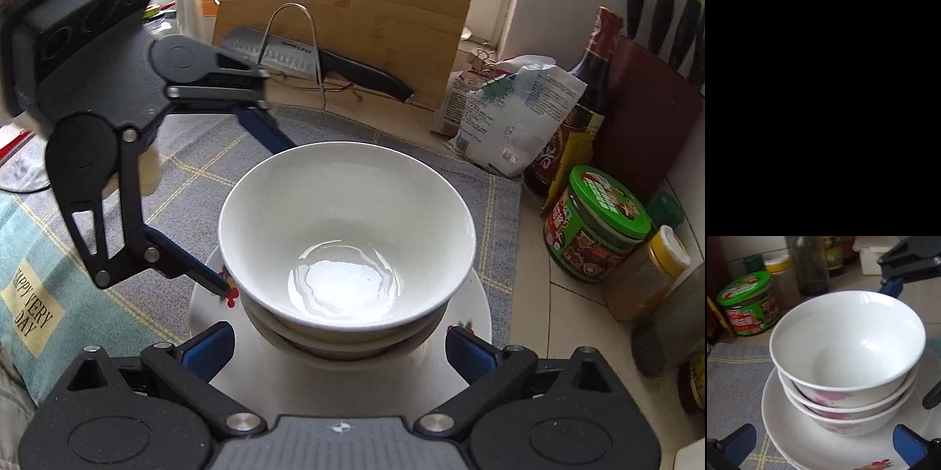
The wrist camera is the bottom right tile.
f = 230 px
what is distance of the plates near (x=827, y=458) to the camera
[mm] around 175 millimeters
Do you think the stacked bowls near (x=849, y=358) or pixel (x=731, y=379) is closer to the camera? the stacked bowls near (x=849, y=358)
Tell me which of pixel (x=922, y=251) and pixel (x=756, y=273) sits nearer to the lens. pixel (x=922, y=251)
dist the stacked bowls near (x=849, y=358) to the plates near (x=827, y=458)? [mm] around 88 millimeters
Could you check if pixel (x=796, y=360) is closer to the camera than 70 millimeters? nope
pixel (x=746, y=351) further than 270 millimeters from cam yep
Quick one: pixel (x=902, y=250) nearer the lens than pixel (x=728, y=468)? nope
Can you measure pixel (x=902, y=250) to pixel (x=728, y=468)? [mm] around 225 millimeters
